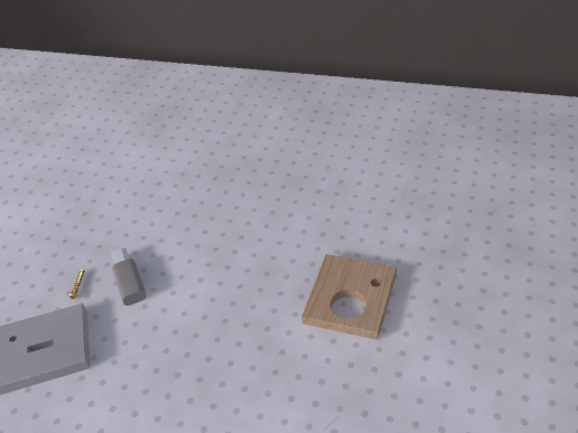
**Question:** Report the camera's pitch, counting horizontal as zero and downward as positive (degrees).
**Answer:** 45

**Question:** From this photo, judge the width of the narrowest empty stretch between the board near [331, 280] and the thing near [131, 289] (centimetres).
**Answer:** 12

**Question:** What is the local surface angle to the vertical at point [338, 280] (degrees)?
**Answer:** 90

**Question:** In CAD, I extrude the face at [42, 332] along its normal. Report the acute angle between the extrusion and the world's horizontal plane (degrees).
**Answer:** 90

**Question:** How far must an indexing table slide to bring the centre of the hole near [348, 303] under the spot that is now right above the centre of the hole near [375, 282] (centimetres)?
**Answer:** 3

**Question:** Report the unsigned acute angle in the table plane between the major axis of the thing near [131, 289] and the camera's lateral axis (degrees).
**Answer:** 67

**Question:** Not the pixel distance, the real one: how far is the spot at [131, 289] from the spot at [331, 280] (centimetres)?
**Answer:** 15

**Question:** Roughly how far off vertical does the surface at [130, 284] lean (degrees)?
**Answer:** 89

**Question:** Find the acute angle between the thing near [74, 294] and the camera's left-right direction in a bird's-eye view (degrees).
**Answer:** 87

